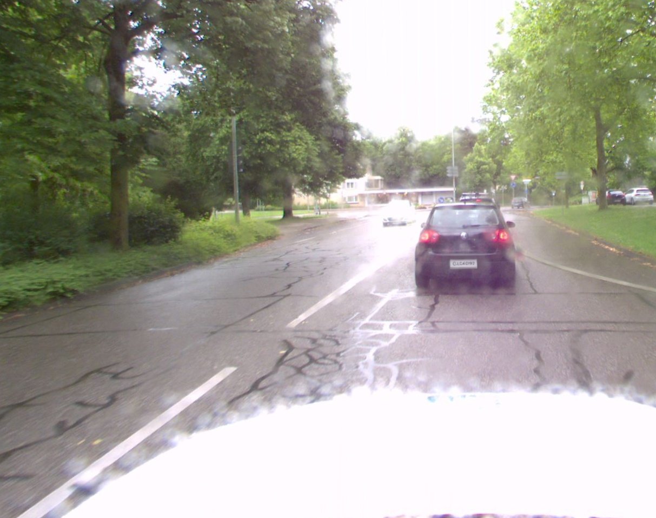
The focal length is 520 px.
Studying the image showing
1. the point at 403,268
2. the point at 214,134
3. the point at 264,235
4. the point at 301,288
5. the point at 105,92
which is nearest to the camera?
the point at 301,288

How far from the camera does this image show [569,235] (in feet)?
64.1

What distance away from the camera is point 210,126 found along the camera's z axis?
34.4m

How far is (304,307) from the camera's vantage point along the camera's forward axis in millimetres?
7895

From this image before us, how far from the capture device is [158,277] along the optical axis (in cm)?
1358

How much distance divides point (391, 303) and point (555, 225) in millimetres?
21118

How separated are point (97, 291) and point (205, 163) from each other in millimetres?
26383

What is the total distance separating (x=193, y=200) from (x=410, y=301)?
142 feet

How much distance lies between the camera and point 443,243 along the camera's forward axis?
8540mm

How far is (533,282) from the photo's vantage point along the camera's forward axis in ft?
29.2

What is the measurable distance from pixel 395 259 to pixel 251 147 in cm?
2277

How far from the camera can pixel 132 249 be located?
50.6 feet

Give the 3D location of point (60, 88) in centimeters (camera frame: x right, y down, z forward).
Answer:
(-497, -332, 1146)

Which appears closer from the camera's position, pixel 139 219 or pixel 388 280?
pixel 388 280

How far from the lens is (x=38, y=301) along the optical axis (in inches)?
399

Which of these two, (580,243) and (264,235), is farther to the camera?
(264,235)

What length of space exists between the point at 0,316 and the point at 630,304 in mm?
9375

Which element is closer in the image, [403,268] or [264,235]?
[403,268]

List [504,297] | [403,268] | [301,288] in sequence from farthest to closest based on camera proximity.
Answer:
1. [403,268]
2. [301,288]
3. [504,297]

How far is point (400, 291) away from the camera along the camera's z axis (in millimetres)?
8776

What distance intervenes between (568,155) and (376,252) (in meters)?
26.5

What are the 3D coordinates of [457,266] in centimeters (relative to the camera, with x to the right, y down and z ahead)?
(211, 14, 830)

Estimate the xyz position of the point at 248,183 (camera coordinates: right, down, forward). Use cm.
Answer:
(-503, -524, 3815)
